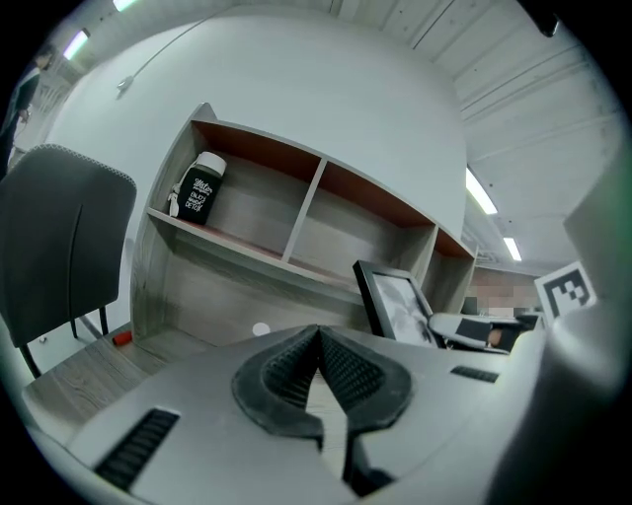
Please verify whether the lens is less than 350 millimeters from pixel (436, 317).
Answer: yes
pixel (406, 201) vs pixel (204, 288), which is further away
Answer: pixel (204, 288)
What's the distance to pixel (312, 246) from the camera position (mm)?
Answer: ~383 millimeters
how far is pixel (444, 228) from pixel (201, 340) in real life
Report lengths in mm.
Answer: ~748 millimeters
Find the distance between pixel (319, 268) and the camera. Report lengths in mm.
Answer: ~386 millimeters
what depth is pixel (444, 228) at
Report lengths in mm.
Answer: ~306 millimeters
